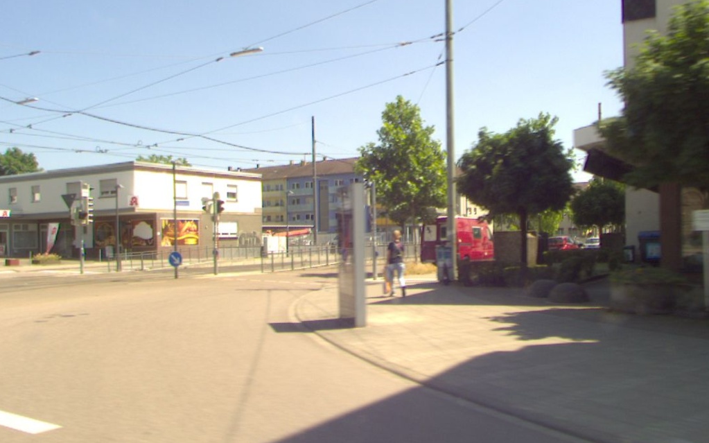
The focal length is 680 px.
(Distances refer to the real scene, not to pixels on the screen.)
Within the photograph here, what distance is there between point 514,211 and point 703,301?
342 inches

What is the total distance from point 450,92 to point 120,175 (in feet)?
119

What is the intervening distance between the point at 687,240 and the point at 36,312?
16.8 metres

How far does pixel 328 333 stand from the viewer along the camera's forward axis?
10.9 m

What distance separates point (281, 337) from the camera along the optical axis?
10.7 m

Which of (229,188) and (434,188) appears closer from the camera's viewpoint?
(434,188)

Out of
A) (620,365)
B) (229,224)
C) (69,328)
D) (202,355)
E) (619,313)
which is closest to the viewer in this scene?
(620,365)

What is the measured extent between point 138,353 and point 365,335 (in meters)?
3.35

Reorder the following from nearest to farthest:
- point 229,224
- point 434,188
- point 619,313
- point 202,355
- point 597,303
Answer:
point 202,355 < point 619,313 < point 597,303 < point 434,188 < point 229,224

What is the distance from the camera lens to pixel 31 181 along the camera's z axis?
5763 cm

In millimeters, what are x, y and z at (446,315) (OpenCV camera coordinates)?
(1684, 1652, 12267)

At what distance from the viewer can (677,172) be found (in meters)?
9.99

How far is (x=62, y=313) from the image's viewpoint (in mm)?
15077

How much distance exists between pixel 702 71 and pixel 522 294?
7.46 meters

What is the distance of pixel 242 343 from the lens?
10.2 metres

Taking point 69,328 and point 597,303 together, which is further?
point 597,303

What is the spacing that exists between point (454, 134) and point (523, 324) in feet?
38.7

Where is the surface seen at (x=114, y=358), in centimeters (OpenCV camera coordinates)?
(-315, 174, 901)

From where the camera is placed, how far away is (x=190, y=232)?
5476 cm

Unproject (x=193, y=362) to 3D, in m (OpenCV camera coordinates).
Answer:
(-2.04, 1.72, 8.65)

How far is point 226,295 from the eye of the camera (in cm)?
1923

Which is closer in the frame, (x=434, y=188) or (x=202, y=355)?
(x=202, y=355)

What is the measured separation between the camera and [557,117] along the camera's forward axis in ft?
140
